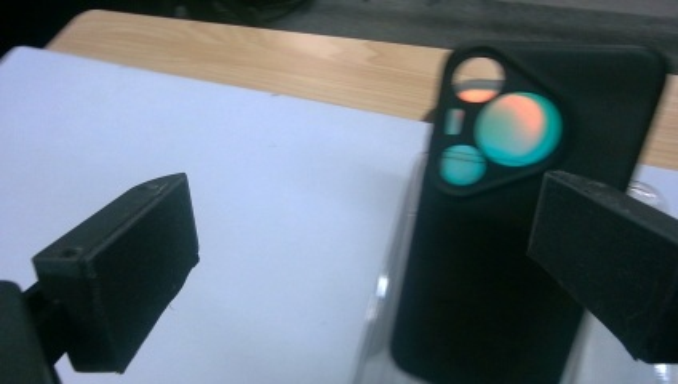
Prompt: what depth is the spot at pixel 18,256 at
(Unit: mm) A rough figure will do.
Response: About 289 millimeters.

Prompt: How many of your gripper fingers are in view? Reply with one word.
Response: Two

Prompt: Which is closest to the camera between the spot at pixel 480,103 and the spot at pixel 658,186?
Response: The spot at pixel 480,103 is closest.

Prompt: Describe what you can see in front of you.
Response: A black phone case with openings at its camera end is propped on something clear, over a white surface. Through the openings, teal and orange colours show. Wood-grain surface is visible behind the white area, and two dark gripper fingers reach in from the left and right.

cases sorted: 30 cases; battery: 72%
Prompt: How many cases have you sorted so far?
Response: I have sorted 30 cases so far.

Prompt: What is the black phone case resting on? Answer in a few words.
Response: A clear, transparent object

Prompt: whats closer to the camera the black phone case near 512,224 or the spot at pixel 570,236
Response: The spot at pixel 570,236 sits closer.

